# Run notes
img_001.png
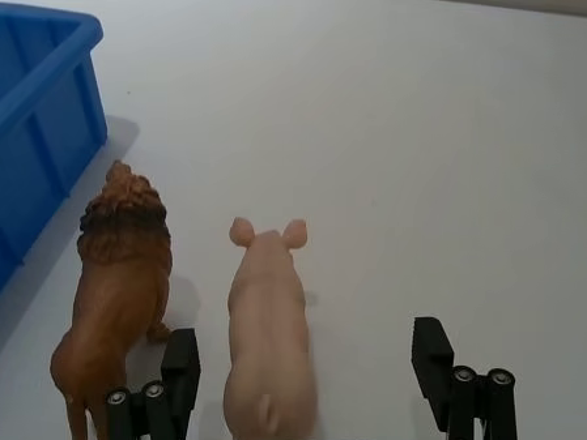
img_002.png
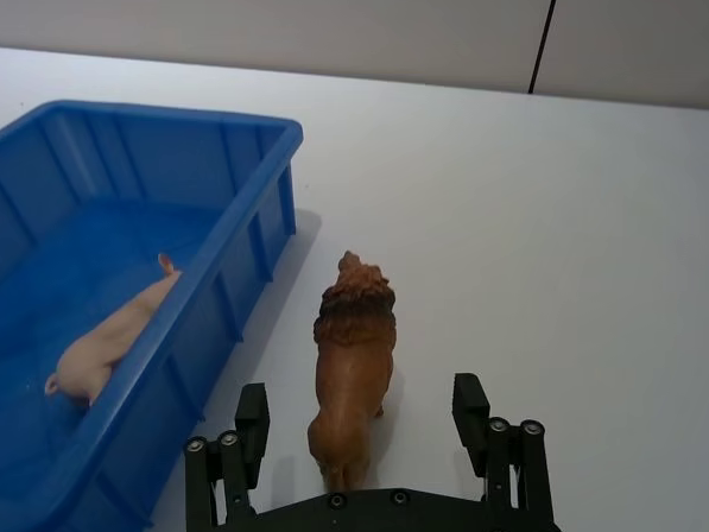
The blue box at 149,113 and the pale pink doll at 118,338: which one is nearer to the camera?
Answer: The pale pink doll.
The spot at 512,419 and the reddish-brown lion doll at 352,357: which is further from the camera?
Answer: The spot at 512,419.
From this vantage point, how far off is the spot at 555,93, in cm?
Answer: ~48.4 centimeters.
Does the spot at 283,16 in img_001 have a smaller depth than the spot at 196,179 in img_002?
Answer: No.
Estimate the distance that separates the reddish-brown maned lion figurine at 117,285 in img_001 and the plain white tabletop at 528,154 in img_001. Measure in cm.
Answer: ~25.6 centimeters.
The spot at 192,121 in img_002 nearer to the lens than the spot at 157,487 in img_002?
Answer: No.
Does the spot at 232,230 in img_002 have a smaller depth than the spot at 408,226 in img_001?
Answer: Yes.
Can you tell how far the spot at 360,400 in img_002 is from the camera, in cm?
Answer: ~17.1 centimeters.
